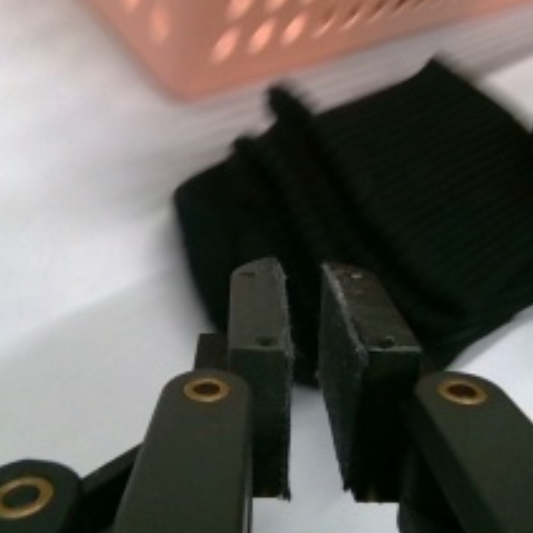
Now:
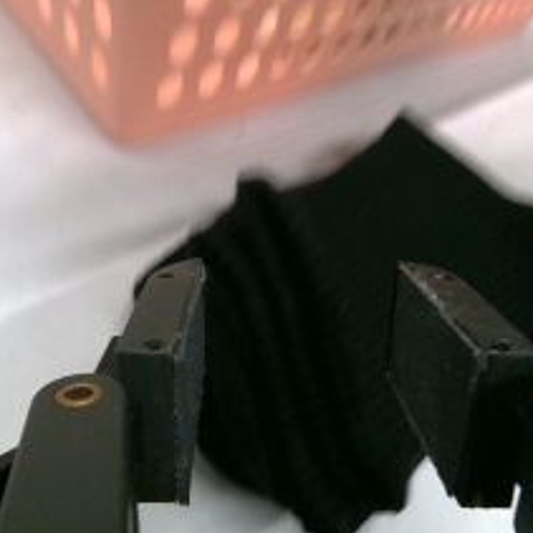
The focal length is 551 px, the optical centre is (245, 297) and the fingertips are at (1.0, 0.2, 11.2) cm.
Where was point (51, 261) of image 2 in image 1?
[119, 201]
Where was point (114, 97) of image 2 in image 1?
[174, 51]
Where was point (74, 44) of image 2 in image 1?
[133, 1]
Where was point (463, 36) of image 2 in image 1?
out of view
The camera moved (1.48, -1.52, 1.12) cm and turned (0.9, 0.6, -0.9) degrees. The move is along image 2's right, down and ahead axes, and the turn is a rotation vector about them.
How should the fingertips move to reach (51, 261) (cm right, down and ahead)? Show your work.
In image 1: (119, 201)
Lens distortion: small
With the camera's turn undone = (119, 201) rotated by (-0.9, -0.6, 0.9) degrees = (115, 208)
Parallax in x = 115 - 51 = 64 px
Pixels from centre = 115 - 245 = -130 px
Depth = (focal length × move right - pixels from centre × move ahead) / parallax = (551 × 1.48 - (-130) × 1.12) / 64 = (815.48 - (-145.6)) / 64 = 961.08 / 64 = 15.0 cm
Right of the camera = (x - centre x) × depth / focal length = (51 - 245) × 15.0 / 551 = -5.3 cm
Down from the camera = (y - centre y) × depth / focal length = (261 - 297) × 15.0 / 551 = -1.0 cm
Offset = (right, down, depth) - fingertips = (-5.3, -1.0, 15.0) - (1.0, 0.2, 11.2) = (-6.3, -1.2, 3.8) cm
Would closing now pinch that exact spot? no
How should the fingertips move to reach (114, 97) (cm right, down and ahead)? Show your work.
In image 1: (174, 51)
Lens distortion: small
With the camera's turn undone = (174, 51) rotated by (-0.9, -0.6, 0.9) degrees = (172, 60)
Parallax in x = 172 - 114 = 58 px
Pixels from centre = 172 - 245 = -73 px
Depth = (focal length × move right - pixels from centre × move ahead) / parallax = (551 × 1.48 - (-73) × 1.12) / 58 = (815.48 - (-81.76)) / 58 = 897.24 / 58 = 15.5 cm
Right of the camera = (x - centre x) × depth / focal length = (114 - 245) × 15.5 / 551 = -3.7 cm
Down from the camera = (y - centre y) × depth / focal length = (97 - 297) × 15.5 / 551 = -5.6 cm
Offset = (right, down, depth) - fingertips = (-3.7, -5.6, 15.5) - (1.0, 0.2, 11.2) = (-4.7, -5.8, 4.3) cm
Would closing now pinch that exact spot? no
